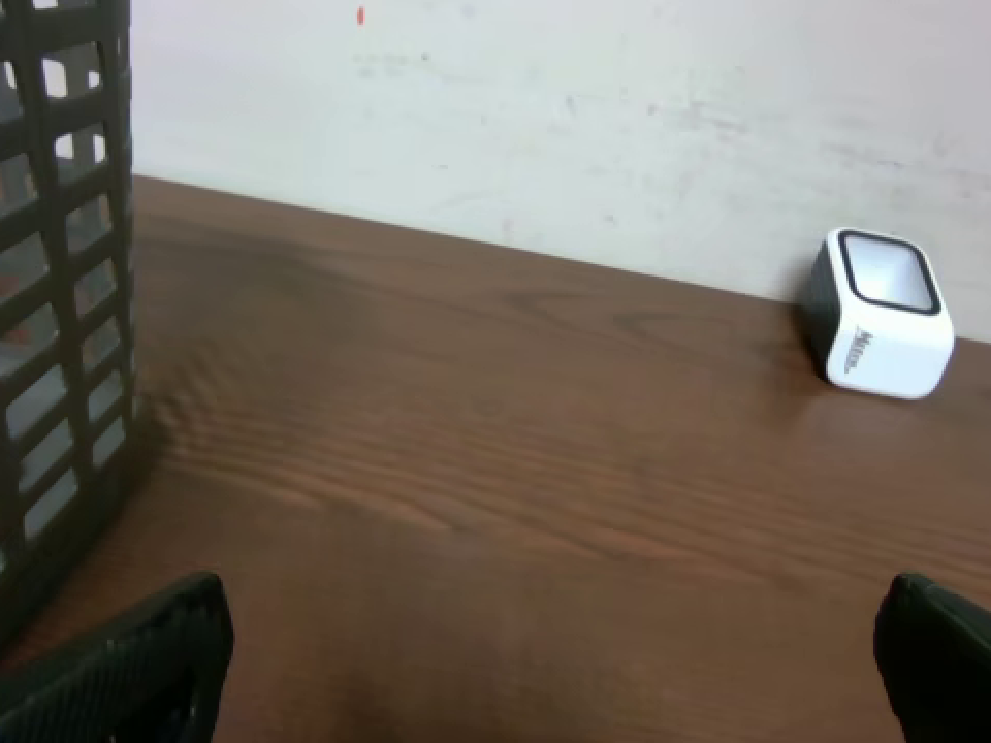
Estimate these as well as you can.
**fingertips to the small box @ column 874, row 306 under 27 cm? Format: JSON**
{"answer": false}

